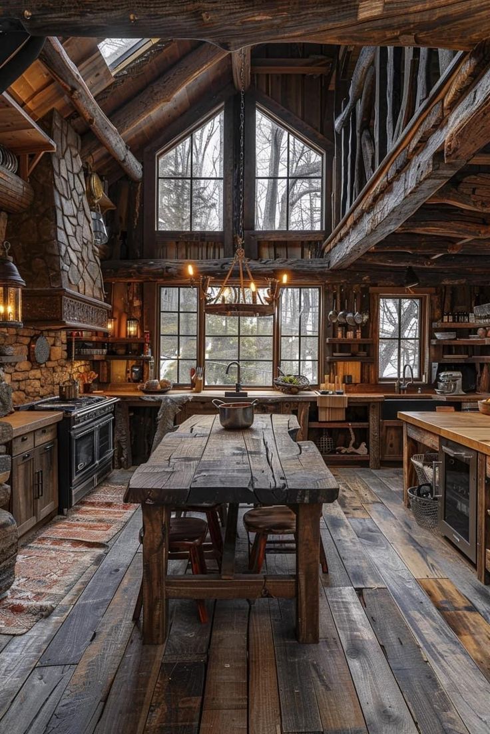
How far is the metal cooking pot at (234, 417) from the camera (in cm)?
373.6
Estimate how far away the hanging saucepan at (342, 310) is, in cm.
646.5
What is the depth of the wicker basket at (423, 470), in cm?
436.3
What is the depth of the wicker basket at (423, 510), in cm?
398.2
